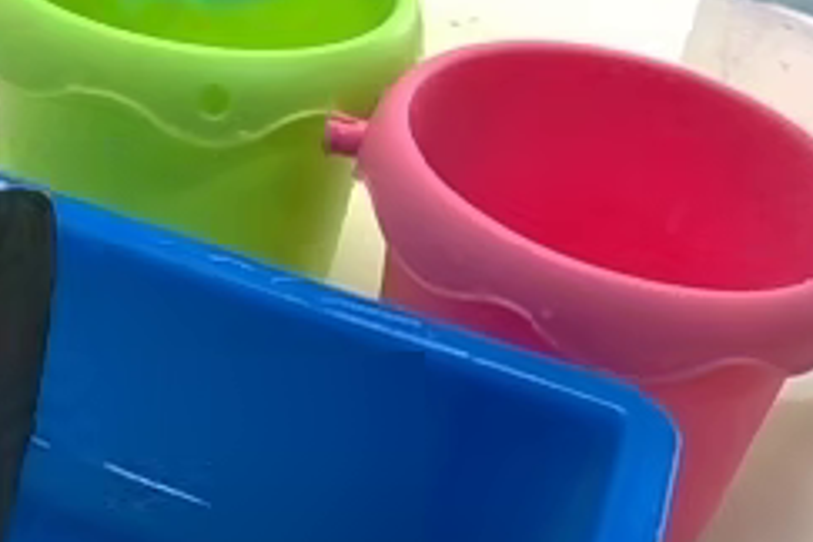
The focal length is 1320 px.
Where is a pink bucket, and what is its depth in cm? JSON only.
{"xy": [583, 205], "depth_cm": 34.5}
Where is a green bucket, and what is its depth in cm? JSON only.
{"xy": [168, 112], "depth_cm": 29.0}
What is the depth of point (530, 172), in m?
0.339
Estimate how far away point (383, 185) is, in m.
0.270
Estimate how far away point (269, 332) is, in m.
0.245
